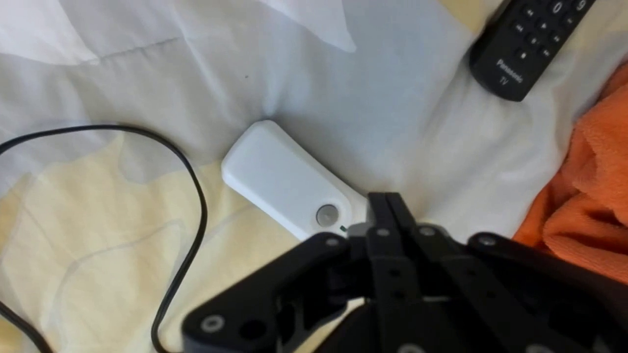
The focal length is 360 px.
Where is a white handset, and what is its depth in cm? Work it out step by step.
Position in the image: (279, 167)
Edge pixels: (271, 216), (317, 161)
Span in the image = sqrt((317 - 271)^2 + (216 - 161)^2) = 72 px
Actual span: about 4.4 cm
Distance from the camera = focal length * actual span / span in the image = 360 * 4.4 / 72 = 22.0 cm
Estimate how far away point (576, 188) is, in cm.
26.9
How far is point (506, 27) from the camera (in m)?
0.220
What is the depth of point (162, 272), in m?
0.245
